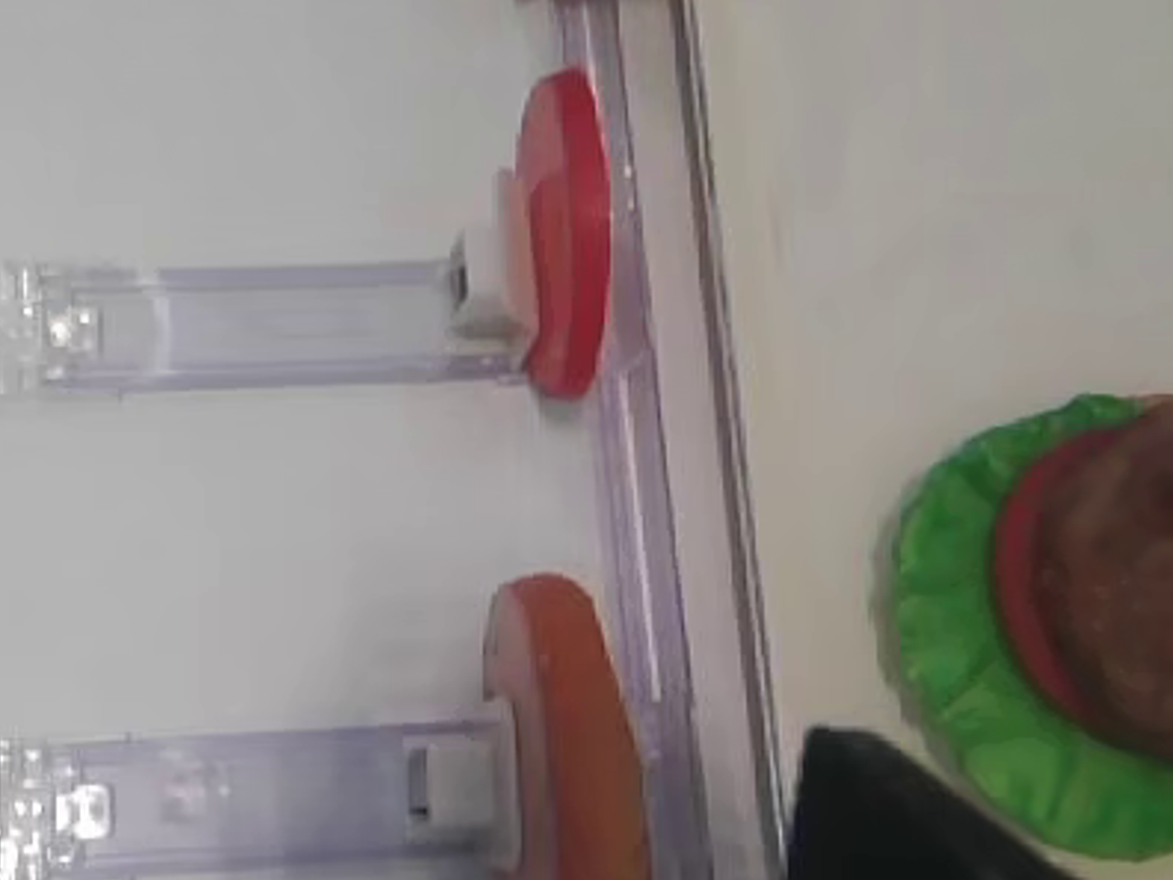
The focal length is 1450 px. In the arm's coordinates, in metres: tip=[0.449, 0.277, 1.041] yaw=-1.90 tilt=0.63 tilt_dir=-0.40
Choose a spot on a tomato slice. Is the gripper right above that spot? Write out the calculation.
Tomato slice: pixel (1014, 540)
Where the gripper would land: (322, 809)
Offset right in the image ≈ 0.177 m
Offset up in the image ≈ 0.067 m
Image right, in the arm's axes = (cos(yaw), sin(yaw)) = (cos(-1.90), sin(-1.90)) = (-0.323, -0.946)
Image up, in the arm's axes = (-sin(yaw), cos(yaw)) = (0.946, -0.323)
Move = offset right × image right + offset up × image up = 0.177 × (-0.323, -0.946) + 0.067 × (0.946, -0.323) = (0.006, -0.189) m
Goal = tip + move = (0.449, 0.277) + (0.006, -0.189) = (0.455, 0.088) m
Length of the move = √(0.006² + (-0.189)²) = 0.189 m
Lined up (within 0.02 m)? 0.189 ≥ 0.02, so no
